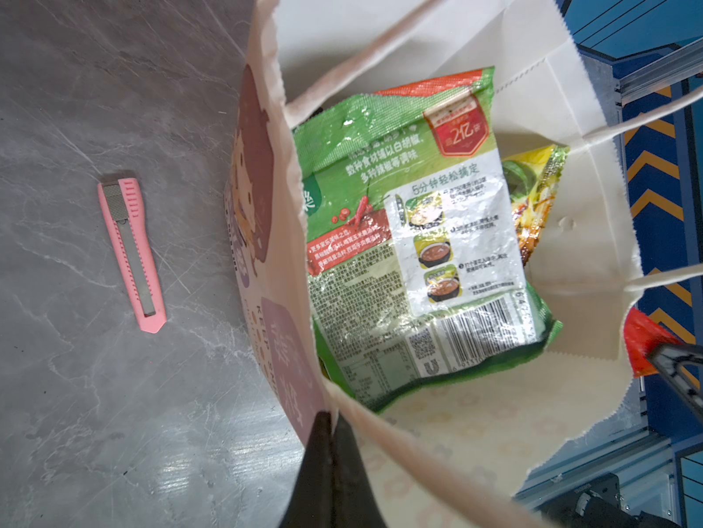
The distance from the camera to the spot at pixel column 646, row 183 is 71cm.
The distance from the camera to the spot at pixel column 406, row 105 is 13cm.
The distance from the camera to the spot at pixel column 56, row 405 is 25cm.
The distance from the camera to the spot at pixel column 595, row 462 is 61cm.
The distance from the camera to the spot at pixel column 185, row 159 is 31cm.
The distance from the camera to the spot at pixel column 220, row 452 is 31cm.
